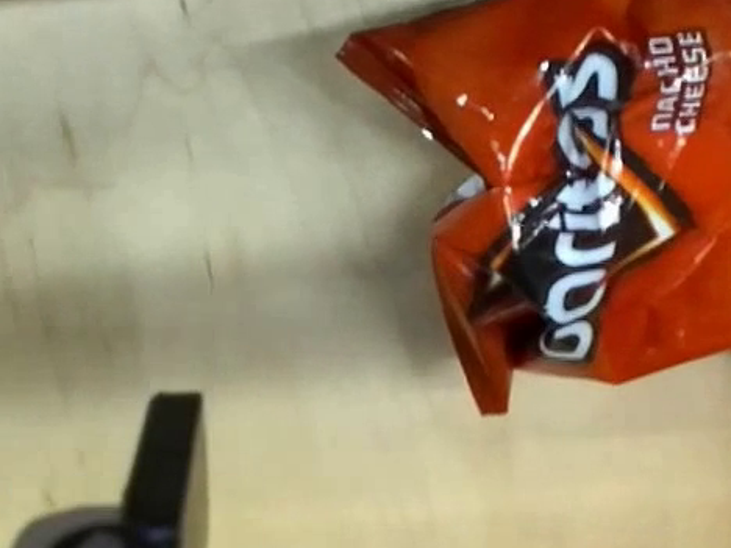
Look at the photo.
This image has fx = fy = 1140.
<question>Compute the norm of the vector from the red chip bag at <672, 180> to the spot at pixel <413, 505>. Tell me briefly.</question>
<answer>Approximately 13.2 cm.</answer>
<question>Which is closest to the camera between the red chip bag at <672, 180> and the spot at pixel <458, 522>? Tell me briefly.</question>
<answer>That would be the red chip bag at <672, 180>.</answer>
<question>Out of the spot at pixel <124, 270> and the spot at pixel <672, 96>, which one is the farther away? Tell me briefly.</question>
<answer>I think the spot at pixel <124, 270>.</answer>
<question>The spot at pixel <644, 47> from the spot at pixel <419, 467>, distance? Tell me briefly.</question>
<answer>approx 14.2 cm</answer>
